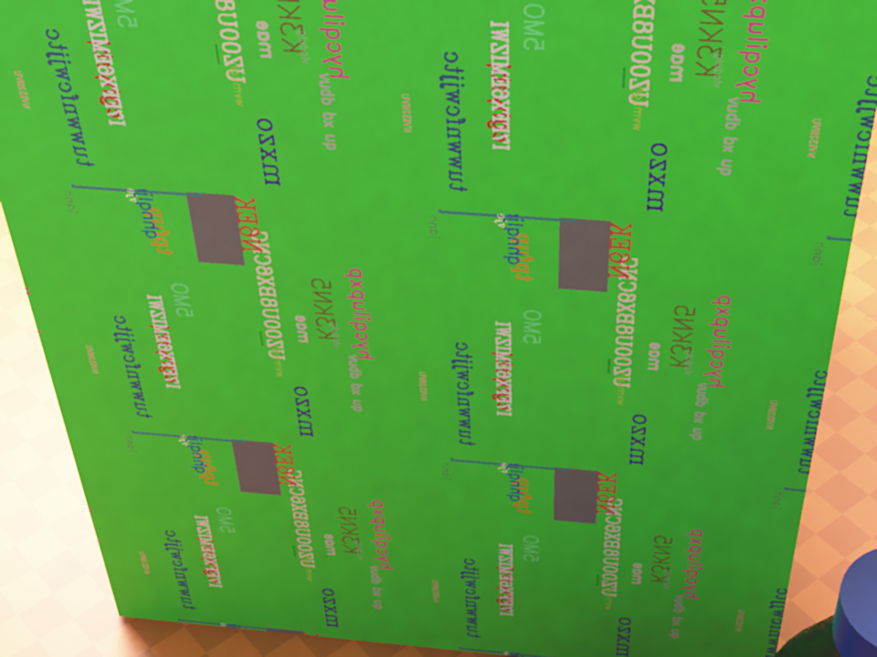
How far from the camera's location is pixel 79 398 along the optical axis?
473mm

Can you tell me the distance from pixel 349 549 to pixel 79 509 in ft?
0.401

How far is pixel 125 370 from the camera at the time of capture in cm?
46.2

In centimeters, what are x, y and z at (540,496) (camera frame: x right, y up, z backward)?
(2.8, -4.7, -47.4)

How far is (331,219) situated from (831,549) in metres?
0.234

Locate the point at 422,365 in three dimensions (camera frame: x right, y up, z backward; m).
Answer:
(-0.004, -0.010, -0.443)

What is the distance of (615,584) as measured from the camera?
1.633ft

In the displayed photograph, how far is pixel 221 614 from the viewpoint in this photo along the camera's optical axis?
0.538 meters

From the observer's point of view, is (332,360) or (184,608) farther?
(184,608)

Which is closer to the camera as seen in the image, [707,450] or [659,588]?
[707,450]

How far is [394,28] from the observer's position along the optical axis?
0.369 meters

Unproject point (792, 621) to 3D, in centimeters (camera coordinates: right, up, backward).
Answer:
(11.2, -9.3, -53.8)

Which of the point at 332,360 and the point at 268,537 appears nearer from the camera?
the point at 332,360

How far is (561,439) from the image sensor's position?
45.6 cm

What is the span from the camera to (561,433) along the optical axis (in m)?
0.454

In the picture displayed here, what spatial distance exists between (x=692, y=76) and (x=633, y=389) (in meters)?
0.100

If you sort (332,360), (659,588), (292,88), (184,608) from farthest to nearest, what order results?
(184,608) → (659,588) → (332,360) → (292,88)

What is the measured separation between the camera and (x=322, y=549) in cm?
50.6

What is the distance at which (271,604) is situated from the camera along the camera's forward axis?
530mm

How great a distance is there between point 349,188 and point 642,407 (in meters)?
0.100

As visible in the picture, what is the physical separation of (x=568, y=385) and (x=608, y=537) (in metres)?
0.063

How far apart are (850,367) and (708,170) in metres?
0.252

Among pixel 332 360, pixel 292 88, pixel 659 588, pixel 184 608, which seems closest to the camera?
pixel 292 88
